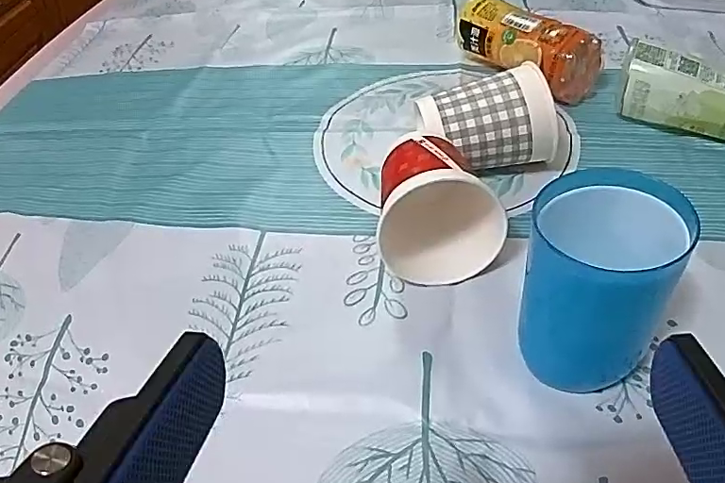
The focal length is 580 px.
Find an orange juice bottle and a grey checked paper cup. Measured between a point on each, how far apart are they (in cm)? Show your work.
Orange juice bottle: at (530, 43), depth ≈ 47.1 cm
Grey checked paper cup: at (497, 119), depth ≈ 37.6 cm
Gap in the image plane ≈ 8.5 cm
Depth gap = 47.1 - 37.6 = 9.5 cm
Total distance = √(gap in the image plane² + depth gap²) = √(8.5² + 9.5²) = 12.7 cm
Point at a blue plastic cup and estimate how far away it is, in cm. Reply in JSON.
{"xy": [600, 281], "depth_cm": 21.4}
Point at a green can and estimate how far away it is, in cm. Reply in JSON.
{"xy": [685, 105], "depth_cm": 41.9}
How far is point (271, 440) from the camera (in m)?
0.26
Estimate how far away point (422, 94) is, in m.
0.50
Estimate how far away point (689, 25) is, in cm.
62.6
